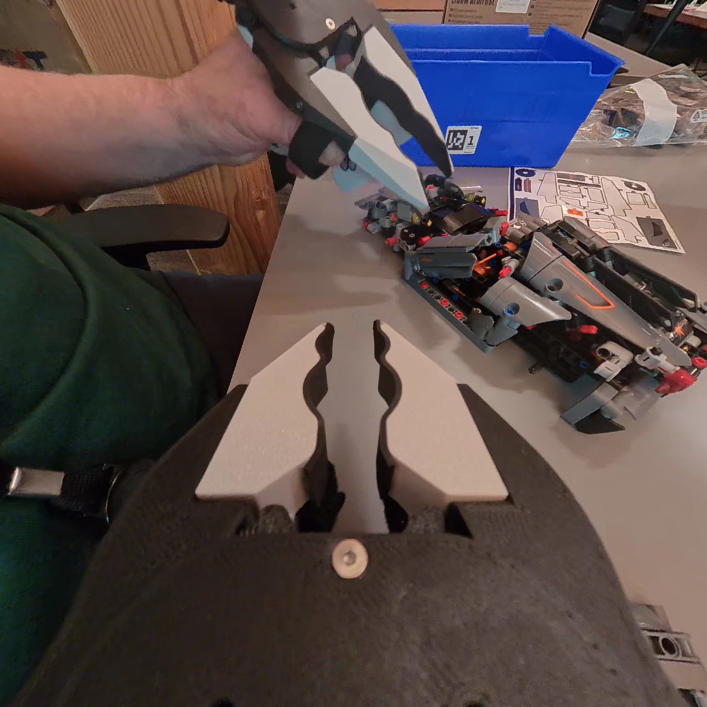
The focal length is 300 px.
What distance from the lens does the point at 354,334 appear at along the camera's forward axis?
0.23 meters

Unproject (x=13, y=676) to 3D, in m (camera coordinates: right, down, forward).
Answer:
(-0.114, 0.108, 0.099)

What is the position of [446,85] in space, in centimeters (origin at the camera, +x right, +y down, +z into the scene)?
(10.0, -28.7, 31.8)

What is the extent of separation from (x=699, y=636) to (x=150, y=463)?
10.46 inches

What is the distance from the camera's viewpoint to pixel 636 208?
33.1 cm

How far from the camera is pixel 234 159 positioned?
25.2cm

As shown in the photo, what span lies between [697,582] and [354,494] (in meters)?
0.17

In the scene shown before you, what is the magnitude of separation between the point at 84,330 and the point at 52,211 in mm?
1599

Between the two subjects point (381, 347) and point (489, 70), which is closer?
point (381, 347)

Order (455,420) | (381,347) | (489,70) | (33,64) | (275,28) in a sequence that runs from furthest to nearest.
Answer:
1. (33,64)
2. (489,70)
3. (275,28)
4. (381,347)
5. (455,420)

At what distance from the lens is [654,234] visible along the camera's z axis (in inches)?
11.89

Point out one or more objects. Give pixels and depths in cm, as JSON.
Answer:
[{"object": "lego car", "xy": [536, 291], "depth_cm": 19.3}, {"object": "black chair armrest", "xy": [153, 225], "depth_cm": 41.1}, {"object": "blue storage bin", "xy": [509, 92], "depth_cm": 32.1}, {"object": "plain grey table", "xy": [344, 267], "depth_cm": 27.4}]

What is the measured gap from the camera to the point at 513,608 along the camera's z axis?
0.04 meters

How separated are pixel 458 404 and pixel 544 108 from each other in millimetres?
421

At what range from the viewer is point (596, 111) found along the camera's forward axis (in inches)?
15.48

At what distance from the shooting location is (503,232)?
0.714ft

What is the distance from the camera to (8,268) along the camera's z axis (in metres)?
0.13

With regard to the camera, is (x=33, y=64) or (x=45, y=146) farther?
(x=33, y=64)
